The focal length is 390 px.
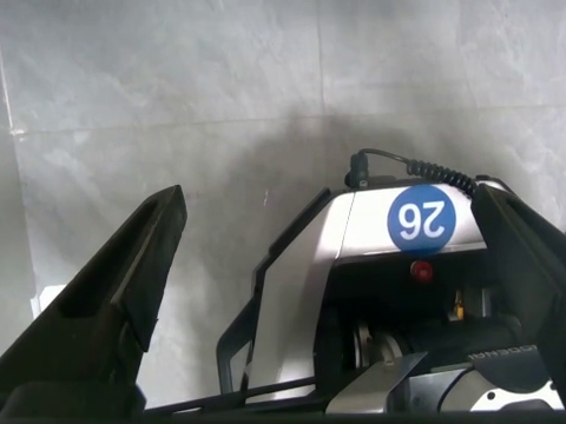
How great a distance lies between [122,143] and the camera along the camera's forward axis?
2.343 ft

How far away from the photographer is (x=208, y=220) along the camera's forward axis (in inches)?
29.72

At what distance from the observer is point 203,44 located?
2.277ft

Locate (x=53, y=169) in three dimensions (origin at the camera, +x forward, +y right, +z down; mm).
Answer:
(711, -411, -77)

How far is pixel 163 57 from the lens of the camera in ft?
2.278

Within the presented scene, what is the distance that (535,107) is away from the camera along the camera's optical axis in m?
0.759

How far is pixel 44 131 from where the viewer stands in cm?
70.0

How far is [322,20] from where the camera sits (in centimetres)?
69.9

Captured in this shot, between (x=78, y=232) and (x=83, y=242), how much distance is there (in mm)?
20

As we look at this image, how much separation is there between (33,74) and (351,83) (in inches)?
22.28

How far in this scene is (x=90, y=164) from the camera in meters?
0.716

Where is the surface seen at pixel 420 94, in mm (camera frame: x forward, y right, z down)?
(739, 273, -231)

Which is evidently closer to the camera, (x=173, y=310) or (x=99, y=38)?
(x=99, y=38)

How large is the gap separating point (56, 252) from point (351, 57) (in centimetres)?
66.8

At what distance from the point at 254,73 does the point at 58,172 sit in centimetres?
39.8

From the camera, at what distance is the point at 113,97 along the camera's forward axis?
701 mm

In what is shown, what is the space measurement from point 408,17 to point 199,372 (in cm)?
83.2

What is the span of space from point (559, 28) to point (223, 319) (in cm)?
90.3

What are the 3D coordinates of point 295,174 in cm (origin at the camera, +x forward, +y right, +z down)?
(74.7, 2.7, -7.2)
